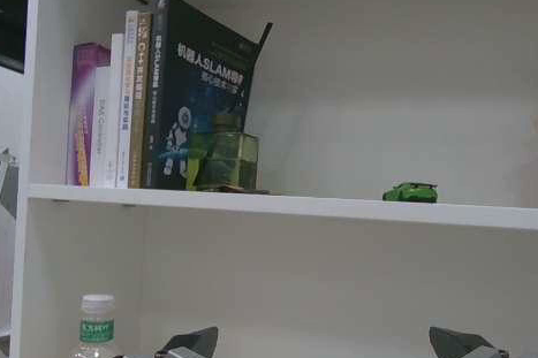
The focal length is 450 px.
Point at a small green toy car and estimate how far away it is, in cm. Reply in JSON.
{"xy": [408, 191], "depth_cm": 46.7}
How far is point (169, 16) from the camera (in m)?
0.582
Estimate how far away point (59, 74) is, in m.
0.621
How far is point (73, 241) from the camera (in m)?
0.663
